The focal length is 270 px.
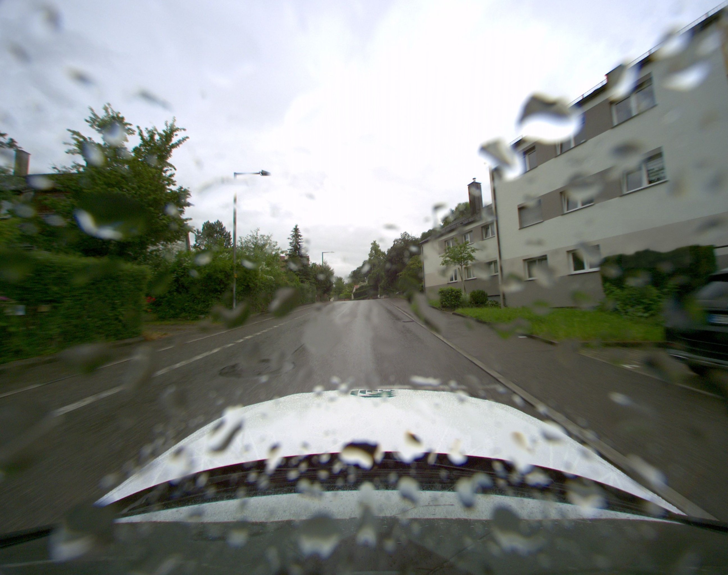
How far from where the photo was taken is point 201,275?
13.4 m

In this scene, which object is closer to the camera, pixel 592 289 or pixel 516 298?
pixel 592 289

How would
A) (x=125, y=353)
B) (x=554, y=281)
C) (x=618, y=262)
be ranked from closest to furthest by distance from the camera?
(x=125, y=353) < (x=618, y=262) < (x=554, y=281)

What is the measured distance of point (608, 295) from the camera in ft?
28.9

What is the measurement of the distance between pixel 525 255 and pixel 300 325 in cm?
1174

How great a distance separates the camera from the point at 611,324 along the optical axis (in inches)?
276

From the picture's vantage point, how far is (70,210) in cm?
1137

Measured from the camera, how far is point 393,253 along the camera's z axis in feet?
130

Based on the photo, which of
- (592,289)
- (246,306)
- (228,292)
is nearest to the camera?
(592,289)

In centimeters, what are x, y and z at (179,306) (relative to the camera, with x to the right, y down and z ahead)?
(-958, 104, 1377)

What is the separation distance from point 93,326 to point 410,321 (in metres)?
10.2

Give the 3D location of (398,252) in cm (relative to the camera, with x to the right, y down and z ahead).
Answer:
(430, -481, 3949)

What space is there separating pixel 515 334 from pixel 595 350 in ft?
6.42

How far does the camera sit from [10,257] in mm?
5296

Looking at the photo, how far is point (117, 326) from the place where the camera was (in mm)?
7553

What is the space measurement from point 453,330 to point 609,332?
3.85 meters

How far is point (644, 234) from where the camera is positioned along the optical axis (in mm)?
9979

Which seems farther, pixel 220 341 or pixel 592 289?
pixel 592 289

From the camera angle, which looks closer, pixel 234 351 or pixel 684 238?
pixel 234 351

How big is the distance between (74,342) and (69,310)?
2.49 ft

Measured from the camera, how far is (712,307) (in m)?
3.31

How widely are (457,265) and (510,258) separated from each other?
27.1 ft

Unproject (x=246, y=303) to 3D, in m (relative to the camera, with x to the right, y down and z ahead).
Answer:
(-7.04, 0.99, 15.61)
